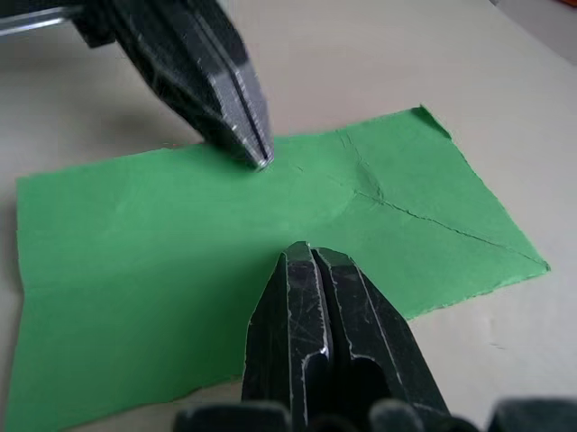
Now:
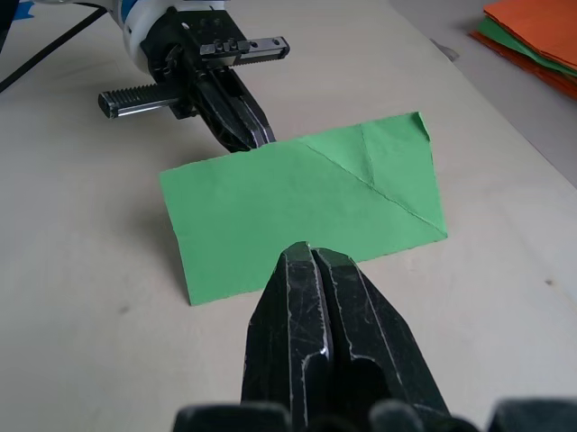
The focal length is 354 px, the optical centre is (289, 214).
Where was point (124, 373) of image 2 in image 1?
out of view
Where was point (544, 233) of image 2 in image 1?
out of view
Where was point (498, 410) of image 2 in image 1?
on the gripper
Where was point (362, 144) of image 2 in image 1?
moved
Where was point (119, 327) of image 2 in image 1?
out of view
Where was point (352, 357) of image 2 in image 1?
on the gripper
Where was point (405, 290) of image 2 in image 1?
[486, 392]
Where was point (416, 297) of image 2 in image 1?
hidden
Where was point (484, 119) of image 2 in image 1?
[557, 78]
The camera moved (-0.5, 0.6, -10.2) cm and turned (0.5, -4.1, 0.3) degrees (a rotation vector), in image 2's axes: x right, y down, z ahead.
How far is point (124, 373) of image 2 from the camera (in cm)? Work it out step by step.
In image 1: out of view, so can't triangulate
Depth ≈ 16.3 cm
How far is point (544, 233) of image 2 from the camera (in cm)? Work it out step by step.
In image 1: out of view, so can't triangulate
Depth ≈ 20.5 cm
